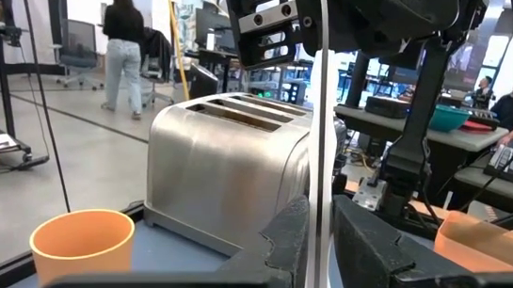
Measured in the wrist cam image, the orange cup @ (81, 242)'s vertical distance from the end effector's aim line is 12.4cm down.
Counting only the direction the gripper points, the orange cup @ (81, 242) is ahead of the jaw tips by 15.8cm.
